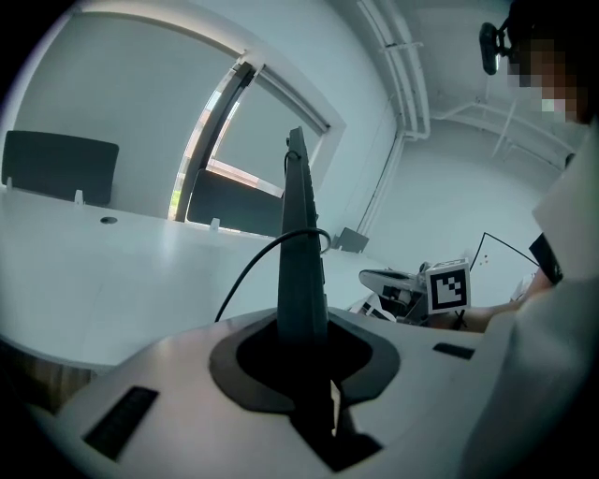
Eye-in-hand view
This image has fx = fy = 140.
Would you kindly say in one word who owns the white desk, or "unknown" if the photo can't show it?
Unknown

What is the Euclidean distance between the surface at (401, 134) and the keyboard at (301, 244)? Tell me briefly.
Roughly 96.0 inches.

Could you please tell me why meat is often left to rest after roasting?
So it keeps more of its juices

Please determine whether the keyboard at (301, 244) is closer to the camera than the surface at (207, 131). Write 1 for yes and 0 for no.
1

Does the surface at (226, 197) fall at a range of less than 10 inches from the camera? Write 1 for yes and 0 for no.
0

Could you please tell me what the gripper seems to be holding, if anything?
A dark, flat, upright object, likely a keyboard

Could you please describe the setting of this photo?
It is a room with pale walls, a long white desk and windows with blinds.

